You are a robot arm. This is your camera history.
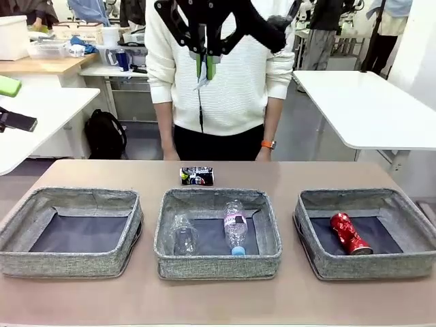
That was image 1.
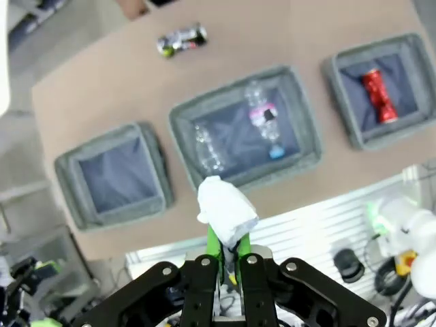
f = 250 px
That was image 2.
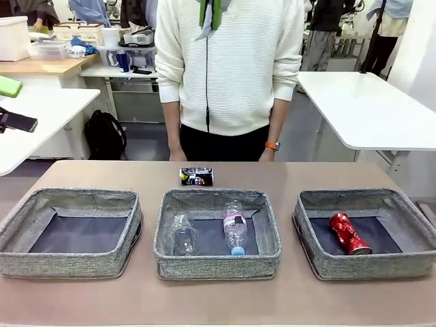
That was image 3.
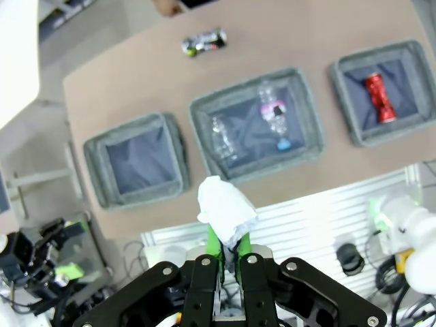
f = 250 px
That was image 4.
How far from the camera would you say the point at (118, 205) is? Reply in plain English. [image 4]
The point at (118, 205) has a depth from the camera of 71.7 centimeters.
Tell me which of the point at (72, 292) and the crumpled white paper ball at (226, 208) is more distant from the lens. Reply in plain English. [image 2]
As for the point at (72, 292) and the crumpled white paper ball at (226, 208), the farther away is the point at (72, 292).
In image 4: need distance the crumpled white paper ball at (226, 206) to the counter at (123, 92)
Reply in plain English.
The vector from the crumpled white paper ball at (226, 206) to the counter at (123, 92) has a length of 69.3 centimeters.
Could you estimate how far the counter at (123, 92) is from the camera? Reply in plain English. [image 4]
The camera sees the counter at (123, 92) at a depth of 70.1 centimeters.
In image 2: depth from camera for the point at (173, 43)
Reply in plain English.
The point at (173, 43) has a depth from the camera of 52.1 centimeters.
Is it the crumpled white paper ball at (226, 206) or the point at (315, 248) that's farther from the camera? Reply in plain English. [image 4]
Looking at the crumpled white paper ball at (226, 206) and the point at (315, 248), the one further back is the point at (315, 248).
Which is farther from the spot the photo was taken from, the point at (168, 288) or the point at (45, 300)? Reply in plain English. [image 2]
When the point at (168, 288) and the point at (45, 300) are compared by camera distance, the farther is the point at (45, 300).
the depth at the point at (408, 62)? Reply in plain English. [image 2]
The picture puts the point at (408, 62) at a depth of 46.8 centimeters.
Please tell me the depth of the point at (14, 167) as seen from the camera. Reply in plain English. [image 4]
The point at (14, 167) is at a depth of 202.0 centimeters.
